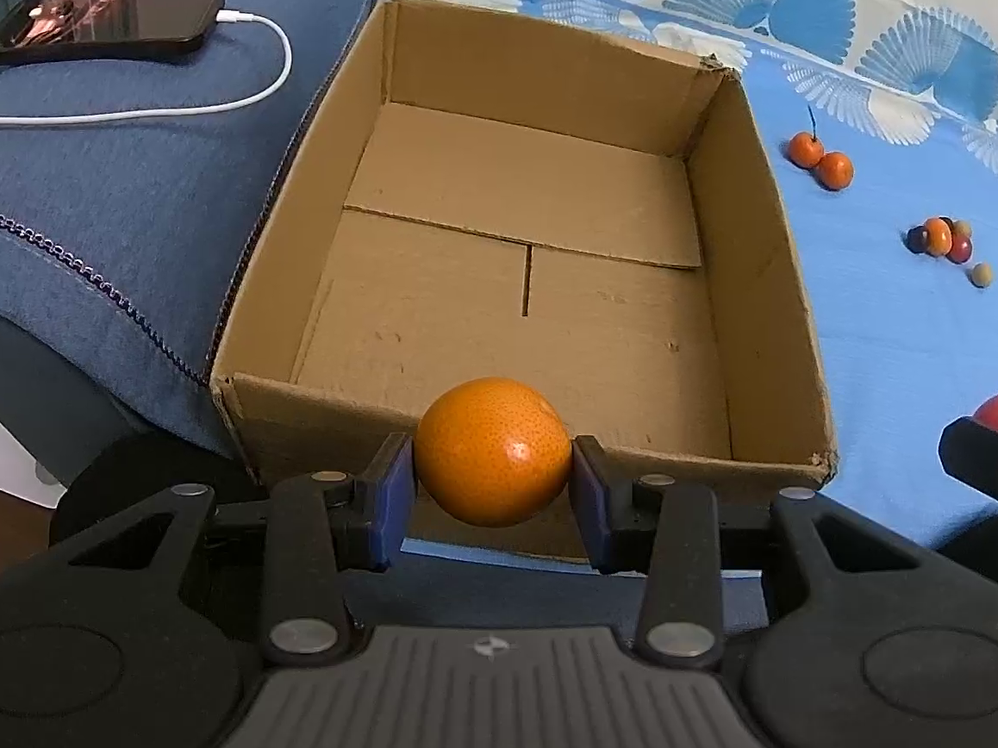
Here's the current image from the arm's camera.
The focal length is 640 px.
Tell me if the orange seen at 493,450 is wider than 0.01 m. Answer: yes
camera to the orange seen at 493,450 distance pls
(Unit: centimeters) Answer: I'd estimate 13.2 cm.
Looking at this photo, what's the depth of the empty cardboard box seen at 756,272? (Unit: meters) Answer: Roughly 0.378 m.
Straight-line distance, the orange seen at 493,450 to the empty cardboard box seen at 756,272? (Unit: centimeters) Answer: approx 29.8 cm
